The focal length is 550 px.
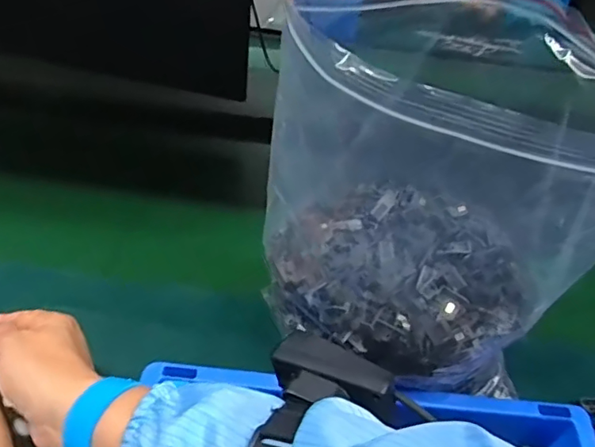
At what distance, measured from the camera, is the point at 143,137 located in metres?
0.657

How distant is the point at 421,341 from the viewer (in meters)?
0.325

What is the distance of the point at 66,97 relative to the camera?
68.4 cm

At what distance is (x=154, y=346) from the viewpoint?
1.526ft

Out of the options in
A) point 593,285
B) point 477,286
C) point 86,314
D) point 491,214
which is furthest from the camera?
point 593,285

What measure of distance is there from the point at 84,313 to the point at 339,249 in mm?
247

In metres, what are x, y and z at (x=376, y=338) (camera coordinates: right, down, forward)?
(0.049, 0.070, 0.329)

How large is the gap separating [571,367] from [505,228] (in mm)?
212

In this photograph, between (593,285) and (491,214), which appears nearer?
(491,214)

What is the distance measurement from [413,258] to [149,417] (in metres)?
0.191

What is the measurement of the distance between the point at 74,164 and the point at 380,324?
0.453 metres

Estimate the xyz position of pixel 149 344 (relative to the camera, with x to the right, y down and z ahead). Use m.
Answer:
(-0.125, 0.103, 0.466)

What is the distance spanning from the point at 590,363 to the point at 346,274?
0.291 meters

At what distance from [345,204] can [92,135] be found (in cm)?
39.2

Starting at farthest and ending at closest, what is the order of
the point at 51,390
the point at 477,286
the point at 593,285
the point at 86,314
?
the point at 593,285 > the point at 86,314 > the point at 477,286 > the point at 51,390

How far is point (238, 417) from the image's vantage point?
27.0 cm

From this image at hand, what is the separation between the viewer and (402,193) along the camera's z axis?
408 mm

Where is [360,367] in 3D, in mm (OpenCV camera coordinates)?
(35, 79, 294)

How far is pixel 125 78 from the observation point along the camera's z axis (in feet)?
2.333

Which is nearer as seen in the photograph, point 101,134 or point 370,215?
point 370,215

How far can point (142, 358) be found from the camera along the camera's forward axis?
0.455 m

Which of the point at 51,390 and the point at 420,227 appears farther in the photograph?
the point at 420,227

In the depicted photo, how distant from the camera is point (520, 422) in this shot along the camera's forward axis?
366 mm
